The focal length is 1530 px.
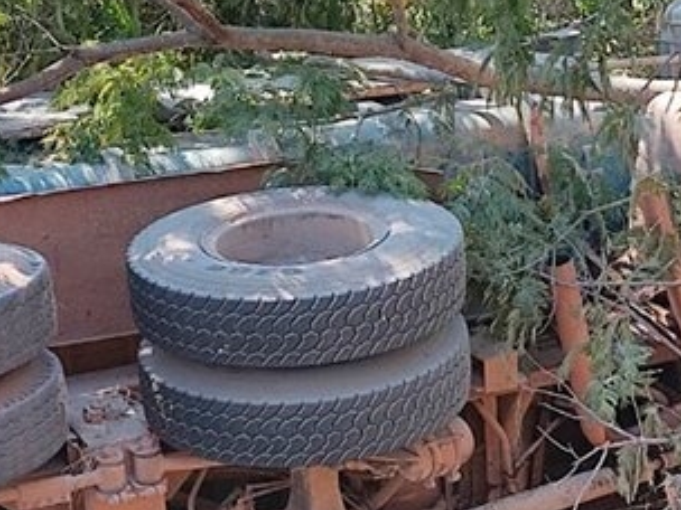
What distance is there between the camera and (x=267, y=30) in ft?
15.8

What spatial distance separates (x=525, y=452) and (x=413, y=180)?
2.76ft

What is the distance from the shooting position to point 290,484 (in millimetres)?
3835

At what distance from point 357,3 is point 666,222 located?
1.87 metres

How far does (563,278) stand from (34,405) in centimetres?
151

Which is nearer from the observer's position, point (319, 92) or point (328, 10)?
point (319, 92)

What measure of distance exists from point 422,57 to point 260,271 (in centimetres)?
142

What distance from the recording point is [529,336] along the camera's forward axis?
4.15 metres

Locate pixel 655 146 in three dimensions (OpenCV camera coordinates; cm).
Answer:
(92, -32, 445)

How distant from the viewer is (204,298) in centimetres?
343

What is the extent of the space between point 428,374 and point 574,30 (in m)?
1.36

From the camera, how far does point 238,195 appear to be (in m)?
4.13

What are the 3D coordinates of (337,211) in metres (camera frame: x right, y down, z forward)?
(-0.01, -0.11, 3.96)

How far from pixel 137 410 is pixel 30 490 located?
0.38 metres

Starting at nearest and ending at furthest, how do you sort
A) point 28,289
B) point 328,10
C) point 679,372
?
point 28,289 < point 679,372 < point 328,10

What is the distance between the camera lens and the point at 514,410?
4205mm

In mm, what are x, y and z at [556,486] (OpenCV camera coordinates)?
(591, 632, 4194)

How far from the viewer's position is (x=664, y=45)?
16.4 feet

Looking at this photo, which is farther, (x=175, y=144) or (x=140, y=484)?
(x=175, y=144)

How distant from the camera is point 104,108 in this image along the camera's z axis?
4346mm

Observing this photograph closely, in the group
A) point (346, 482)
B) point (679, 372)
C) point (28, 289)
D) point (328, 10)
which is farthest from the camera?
point (328, 10)

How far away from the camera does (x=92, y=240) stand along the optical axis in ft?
13.4

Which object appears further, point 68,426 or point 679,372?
point 679,372
